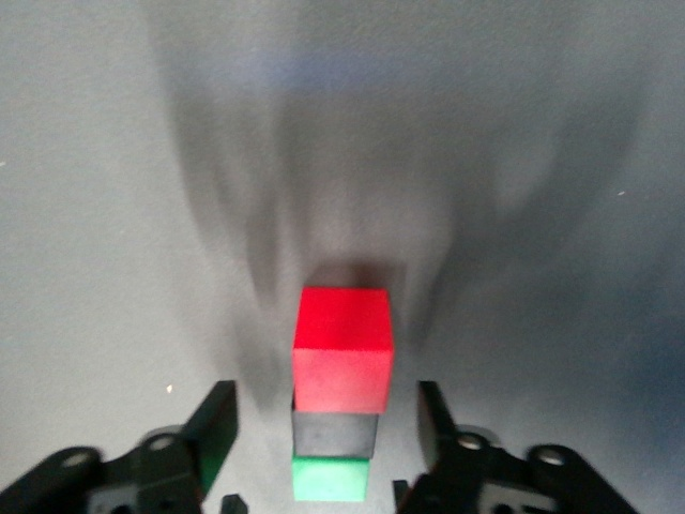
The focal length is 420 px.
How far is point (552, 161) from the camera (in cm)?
14.1
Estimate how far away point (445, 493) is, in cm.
8.5
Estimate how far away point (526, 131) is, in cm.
13.6
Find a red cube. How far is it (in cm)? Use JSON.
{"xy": [344, 348], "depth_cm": 13.5}
